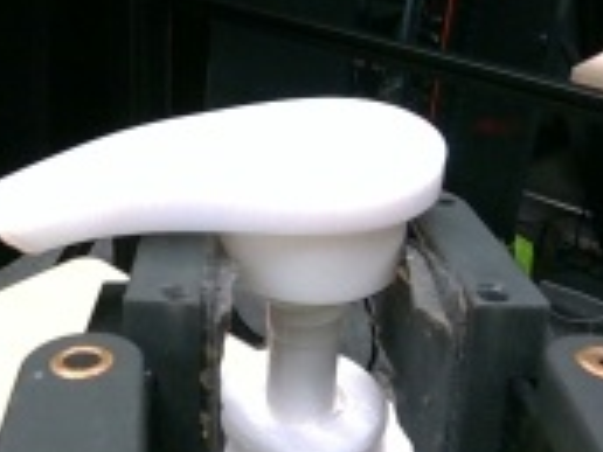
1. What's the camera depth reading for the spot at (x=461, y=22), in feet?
About 6.6 ft.
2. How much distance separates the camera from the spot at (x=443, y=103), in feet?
About 7.0 ft.
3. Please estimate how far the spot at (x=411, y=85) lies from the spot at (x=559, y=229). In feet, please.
About 2.0 ft.
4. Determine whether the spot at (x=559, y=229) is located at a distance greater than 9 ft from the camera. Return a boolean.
False
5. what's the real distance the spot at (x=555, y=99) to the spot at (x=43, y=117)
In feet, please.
About 3.5 ft.
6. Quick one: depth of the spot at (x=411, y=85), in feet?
About 6.9 ft.
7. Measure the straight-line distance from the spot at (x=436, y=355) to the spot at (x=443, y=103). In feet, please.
About 6.9 ft.
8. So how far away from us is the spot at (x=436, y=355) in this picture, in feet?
About 0.3 ft.
